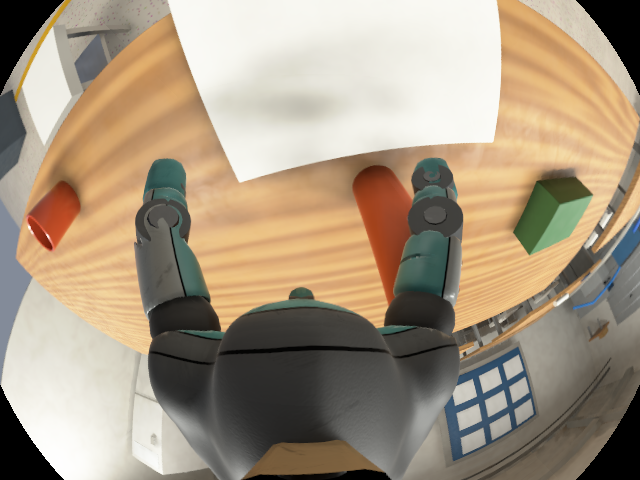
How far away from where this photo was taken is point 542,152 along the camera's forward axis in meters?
0.162

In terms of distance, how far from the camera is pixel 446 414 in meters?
2.707

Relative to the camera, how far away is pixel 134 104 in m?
0.111

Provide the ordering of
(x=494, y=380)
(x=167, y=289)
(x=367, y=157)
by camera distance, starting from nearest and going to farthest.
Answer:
(x=167, y=289)
(x=367, y=157)
(x=494, y=380)

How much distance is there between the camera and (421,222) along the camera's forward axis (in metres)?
0.074

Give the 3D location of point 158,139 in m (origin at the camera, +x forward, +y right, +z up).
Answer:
(0.143, -0.152, 0.095)

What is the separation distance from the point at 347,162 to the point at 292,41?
4.61 inches

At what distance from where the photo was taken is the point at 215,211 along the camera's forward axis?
213 millimetres

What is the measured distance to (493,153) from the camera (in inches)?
6.89

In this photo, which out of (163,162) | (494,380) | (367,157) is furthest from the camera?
(494,380)

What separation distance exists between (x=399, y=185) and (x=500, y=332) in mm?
3578

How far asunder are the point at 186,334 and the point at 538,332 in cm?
719.1

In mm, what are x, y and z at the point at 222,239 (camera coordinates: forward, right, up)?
(245, -121, 1)

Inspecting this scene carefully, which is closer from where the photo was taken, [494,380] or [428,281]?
[428,281]

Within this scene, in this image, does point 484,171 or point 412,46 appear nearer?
point 412,46

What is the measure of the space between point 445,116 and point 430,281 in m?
0.161

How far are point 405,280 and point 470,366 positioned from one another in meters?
5.365

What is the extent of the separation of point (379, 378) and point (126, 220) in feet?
1.073

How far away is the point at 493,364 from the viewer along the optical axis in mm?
3029

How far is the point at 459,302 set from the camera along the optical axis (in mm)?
484

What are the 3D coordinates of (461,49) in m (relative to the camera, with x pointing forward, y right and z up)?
(0.091, 0.112, 0.151)

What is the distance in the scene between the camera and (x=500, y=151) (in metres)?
0.172

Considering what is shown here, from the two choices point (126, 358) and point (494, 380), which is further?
point (494, 380)
